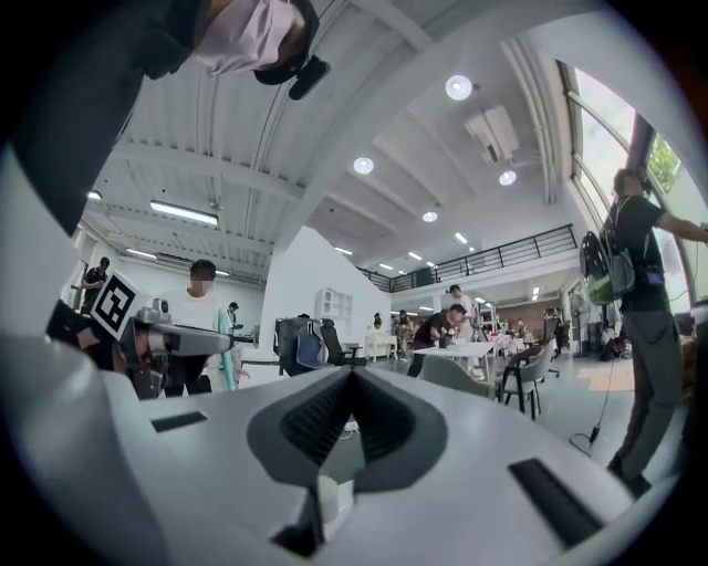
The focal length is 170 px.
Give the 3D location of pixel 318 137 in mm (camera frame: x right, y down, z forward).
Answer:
(-377, -1409, 1287)

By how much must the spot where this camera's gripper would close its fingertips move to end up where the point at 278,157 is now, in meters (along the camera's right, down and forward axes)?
(-0.858, -1.429, 1.362)

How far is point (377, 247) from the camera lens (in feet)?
28.899

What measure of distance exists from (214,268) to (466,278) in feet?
21.683

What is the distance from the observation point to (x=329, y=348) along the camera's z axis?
2470 millimetres

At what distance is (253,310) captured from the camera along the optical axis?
4.537 metres

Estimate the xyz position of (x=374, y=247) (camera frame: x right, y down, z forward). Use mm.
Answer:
(967, -1934, 8920)

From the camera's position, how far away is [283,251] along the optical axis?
3.126 metres

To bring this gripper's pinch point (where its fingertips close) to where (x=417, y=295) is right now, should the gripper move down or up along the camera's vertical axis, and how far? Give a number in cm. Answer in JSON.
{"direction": "down", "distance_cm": 50.9}

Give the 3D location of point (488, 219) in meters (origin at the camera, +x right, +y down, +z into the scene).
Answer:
(4.877, -2.335, 4.979)

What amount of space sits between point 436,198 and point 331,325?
21.592 feet

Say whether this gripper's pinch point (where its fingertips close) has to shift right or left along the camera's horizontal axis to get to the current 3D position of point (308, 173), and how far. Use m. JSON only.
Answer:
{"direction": "left", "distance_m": 0.568}

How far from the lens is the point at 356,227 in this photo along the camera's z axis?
7871 mm

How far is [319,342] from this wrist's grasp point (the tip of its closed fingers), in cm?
271.5

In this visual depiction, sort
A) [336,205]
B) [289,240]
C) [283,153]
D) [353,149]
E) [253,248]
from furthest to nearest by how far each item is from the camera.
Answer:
[336,205], [253,248], [289,240], [283,153], [353,149]

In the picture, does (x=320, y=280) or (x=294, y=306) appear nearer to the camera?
(x=294, y=306)

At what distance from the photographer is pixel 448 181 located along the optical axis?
17.007 feet

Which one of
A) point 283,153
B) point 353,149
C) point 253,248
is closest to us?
point 353,149

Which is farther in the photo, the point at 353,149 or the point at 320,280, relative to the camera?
the point at 320,280

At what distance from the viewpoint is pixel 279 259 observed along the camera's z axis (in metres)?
3.071

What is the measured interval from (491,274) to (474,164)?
148.00 inches

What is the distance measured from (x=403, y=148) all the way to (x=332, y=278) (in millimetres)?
4602

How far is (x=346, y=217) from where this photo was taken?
714.4 centimetres

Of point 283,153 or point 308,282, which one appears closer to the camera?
point 283,153

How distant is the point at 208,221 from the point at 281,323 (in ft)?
6.581

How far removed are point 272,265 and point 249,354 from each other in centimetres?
167.9

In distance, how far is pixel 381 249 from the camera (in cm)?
863.6
